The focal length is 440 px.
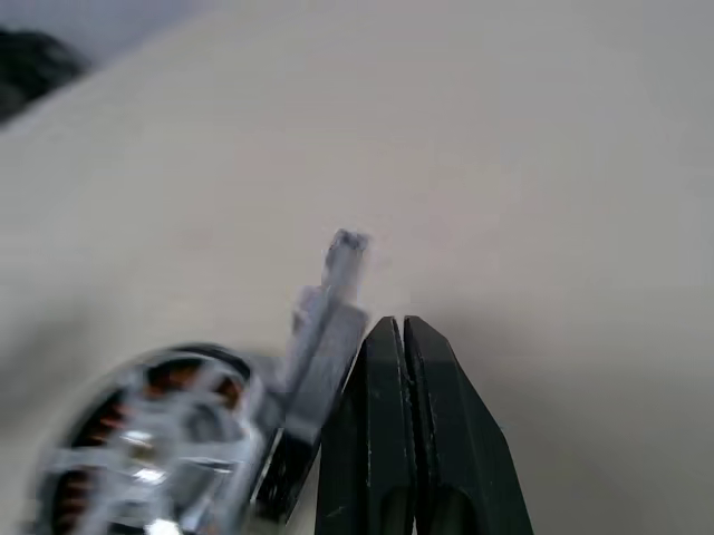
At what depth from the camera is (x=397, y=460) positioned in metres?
0.060

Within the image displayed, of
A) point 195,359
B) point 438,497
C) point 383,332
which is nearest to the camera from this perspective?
point 438,497

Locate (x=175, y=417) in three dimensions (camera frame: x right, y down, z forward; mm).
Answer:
(-47, 40, 117)

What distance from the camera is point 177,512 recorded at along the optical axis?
101mm

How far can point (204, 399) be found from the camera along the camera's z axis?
4.78 inches

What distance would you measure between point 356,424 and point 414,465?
1.1 centimetres

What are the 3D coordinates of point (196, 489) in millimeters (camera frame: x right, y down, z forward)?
(-36, 52, 102)

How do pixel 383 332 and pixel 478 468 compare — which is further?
pixel 383 332

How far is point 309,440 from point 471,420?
2.6 centimetres

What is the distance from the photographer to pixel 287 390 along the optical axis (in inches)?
2.81

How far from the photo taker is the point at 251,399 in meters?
0.071

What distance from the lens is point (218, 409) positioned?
118mm

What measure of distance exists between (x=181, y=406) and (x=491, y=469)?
0.293ft

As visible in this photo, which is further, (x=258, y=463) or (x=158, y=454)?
(x=158, y=454)

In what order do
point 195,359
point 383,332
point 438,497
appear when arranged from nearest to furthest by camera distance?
point 438,497 < point 383,332 < point 195,359

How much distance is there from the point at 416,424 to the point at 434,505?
0.040 feet

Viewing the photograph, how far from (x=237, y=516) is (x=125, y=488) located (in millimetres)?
56

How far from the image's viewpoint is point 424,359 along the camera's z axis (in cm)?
7.7

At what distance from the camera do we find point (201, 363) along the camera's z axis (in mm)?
128

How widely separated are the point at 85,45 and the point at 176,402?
40.80 inches

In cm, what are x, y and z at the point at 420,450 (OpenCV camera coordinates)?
(1.0, 2.7, 6.5)

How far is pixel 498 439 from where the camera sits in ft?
0.214
